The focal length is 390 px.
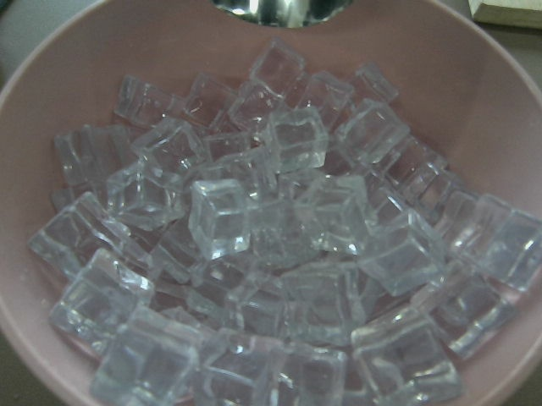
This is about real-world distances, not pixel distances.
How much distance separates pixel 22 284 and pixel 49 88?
7.9cm

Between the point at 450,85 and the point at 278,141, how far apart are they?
0.081m

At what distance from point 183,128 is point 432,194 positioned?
114mm

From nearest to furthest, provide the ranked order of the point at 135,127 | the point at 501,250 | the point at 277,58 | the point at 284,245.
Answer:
1. the point at 501,250
2. the point at 284,245
3. the point at 135,127
4. the point at 277,58

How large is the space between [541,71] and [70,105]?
0.318 m

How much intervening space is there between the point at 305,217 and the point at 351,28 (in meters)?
0.103

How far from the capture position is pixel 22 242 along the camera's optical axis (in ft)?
0.430

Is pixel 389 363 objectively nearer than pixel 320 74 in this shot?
Yes

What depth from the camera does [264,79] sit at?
20.6cm

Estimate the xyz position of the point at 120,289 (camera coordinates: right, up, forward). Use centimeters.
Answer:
(-4.9, -2.7, 12.8)

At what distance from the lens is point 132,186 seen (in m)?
0.155

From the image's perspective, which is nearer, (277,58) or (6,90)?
(6,90)

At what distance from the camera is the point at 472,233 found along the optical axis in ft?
0.454

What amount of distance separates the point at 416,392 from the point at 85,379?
0.292 feet

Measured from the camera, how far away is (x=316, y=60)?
0.673ft

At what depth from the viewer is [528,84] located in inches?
5.77

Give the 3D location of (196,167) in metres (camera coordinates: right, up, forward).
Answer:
(-0.033, 0.017, 0.174)

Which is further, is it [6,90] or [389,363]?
[6,90]

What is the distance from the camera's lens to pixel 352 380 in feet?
0.380

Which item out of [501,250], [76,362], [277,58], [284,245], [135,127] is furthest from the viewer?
[277,58]

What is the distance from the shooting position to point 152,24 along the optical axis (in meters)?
0.181

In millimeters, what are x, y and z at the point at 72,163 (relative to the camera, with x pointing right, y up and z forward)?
(-81, 17, 159)

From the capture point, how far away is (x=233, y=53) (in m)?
0.205
